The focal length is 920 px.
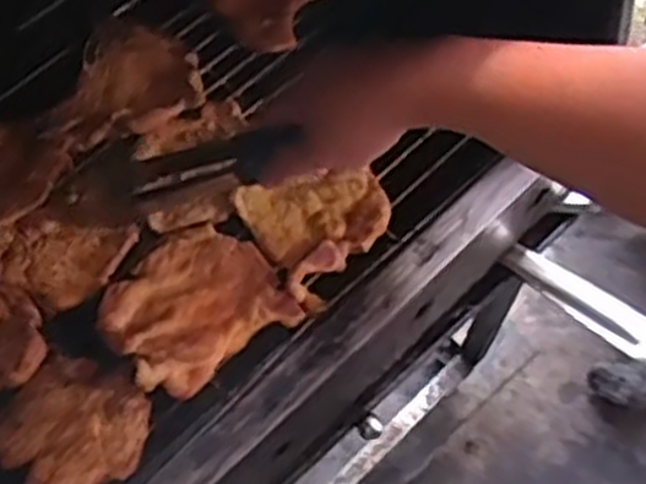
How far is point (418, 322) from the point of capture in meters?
0.782

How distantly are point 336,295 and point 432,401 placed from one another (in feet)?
2.361

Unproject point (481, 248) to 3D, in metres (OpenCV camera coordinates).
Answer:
(0.141, 0.005, 0.846)

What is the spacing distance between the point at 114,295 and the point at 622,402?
1110 millimetres

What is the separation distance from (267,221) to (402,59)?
20.9cm

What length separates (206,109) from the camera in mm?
754

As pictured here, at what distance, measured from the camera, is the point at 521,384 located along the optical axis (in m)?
1.569

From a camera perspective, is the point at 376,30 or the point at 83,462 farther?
the point at 376,30

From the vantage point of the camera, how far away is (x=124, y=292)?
27.08 inches

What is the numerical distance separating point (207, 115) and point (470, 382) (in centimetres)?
85.2

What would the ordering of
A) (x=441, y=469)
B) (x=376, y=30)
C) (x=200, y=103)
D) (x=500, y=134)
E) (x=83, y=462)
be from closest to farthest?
1. (x=500, y=134)
2. (x=83, y=462)
3. (x=200, y=103)
4. (x=376, y=30)
5. (x=441, y=469)

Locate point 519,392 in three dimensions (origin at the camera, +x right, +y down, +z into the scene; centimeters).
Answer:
(32.2, 24.7, 157.7)

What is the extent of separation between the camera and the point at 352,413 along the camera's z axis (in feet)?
2.697

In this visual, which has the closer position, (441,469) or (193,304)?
(193,304)

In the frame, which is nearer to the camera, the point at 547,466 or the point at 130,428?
the point at 130,428

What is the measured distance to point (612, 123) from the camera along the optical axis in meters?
0.457

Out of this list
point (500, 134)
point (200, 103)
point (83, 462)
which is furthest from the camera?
point (200, 103)

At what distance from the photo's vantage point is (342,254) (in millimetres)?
700

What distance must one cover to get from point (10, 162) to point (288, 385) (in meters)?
0.308

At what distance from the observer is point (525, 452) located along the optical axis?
1.556m

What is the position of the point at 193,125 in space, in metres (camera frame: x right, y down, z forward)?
(-0.107, -0.096, 0.748)

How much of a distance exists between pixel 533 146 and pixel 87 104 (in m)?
0.409

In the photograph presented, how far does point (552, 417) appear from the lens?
5.177ft
